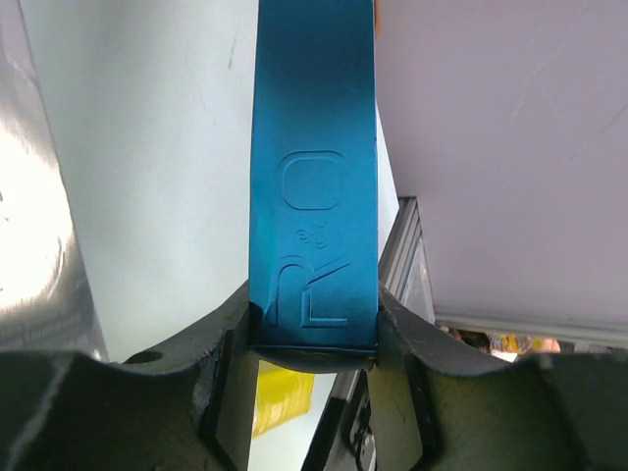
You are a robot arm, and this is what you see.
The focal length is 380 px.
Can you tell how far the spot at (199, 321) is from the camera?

The camera is 9.7 cm from the spot at (199, 321).

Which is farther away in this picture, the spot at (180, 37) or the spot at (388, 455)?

the spot at (180, 37)

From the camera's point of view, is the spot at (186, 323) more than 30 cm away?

no

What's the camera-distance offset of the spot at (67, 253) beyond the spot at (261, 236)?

That's about 3.6 cm.

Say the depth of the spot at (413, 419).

Estimated at 6.4 cm.

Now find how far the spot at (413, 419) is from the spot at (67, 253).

roughly 14.9 cm

